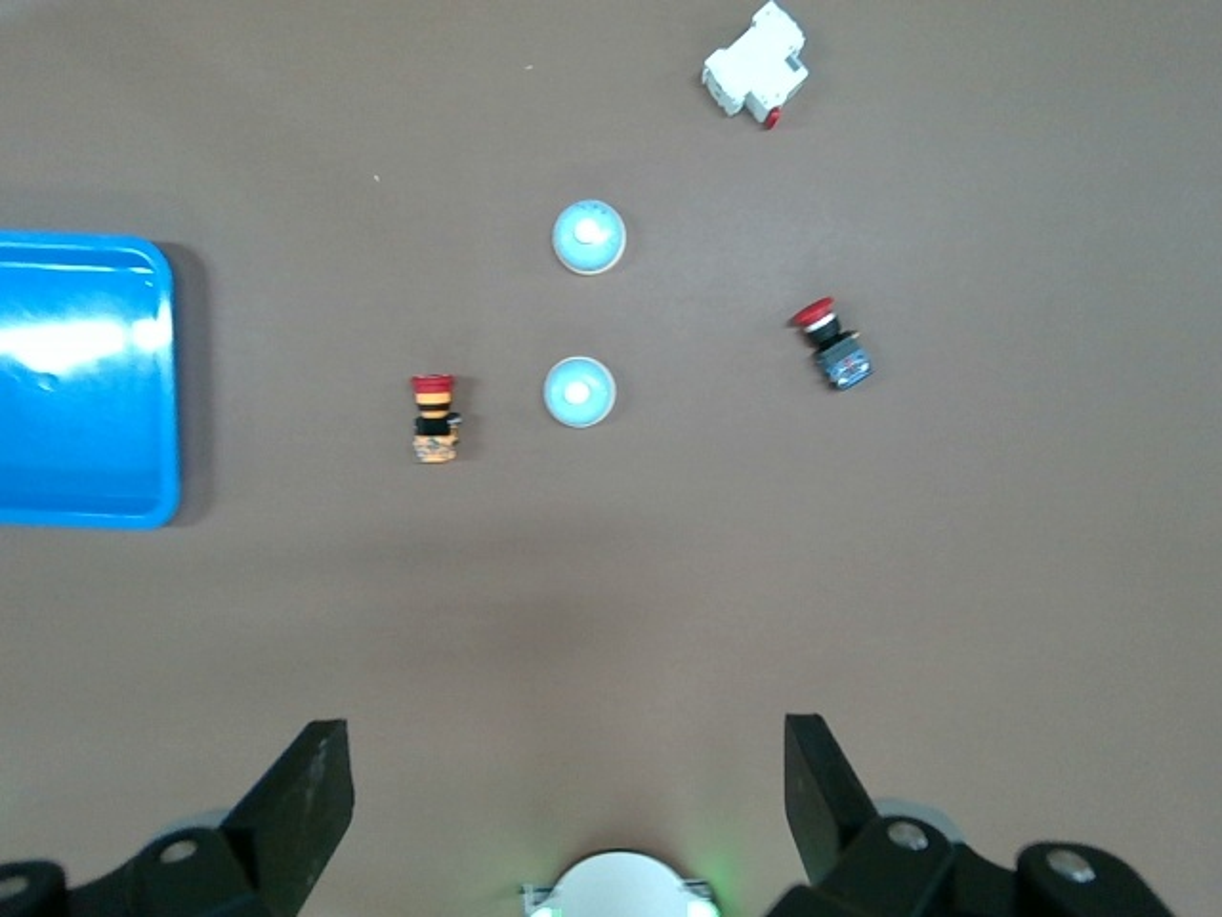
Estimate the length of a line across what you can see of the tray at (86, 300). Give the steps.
Physical size ~ 26.0 cm
Edges: (89, 235), (89, 526)
Apparent size = 526 - 235 = 291 px
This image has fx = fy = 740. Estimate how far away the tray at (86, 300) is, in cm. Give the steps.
Depth = focal length * physical size / apparent size = 740 * 26.0 / 291 = 66.1 cm
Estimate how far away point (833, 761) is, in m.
0.127
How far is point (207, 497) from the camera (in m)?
0.704
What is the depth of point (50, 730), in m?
0.740
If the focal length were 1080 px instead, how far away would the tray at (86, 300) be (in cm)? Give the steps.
Depth = focal length * physical size / apparent size = 1080 * 26.0 / 291 = 96.5 cm
